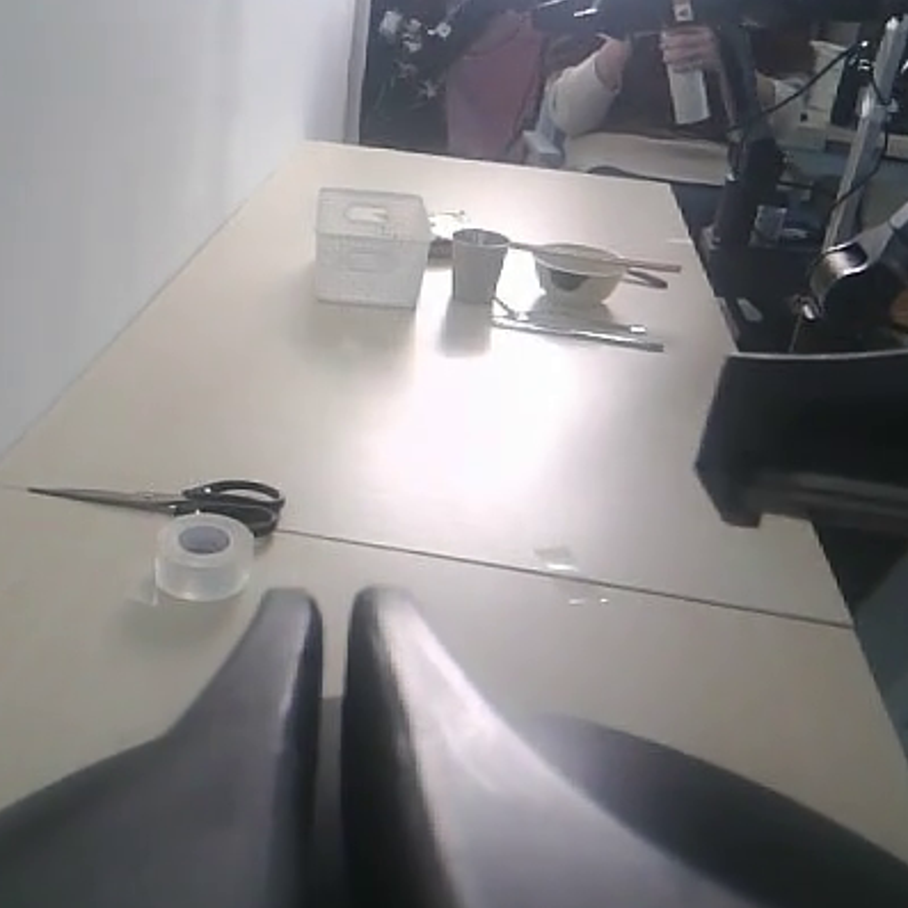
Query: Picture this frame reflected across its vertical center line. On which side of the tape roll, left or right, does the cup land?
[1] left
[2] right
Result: 1
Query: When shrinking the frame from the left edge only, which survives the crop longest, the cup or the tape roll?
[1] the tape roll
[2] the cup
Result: 2
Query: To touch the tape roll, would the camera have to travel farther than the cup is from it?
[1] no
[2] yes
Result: 1
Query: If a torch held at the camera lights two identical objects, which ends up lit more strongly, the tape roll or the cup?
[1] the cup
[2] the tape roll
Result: 2
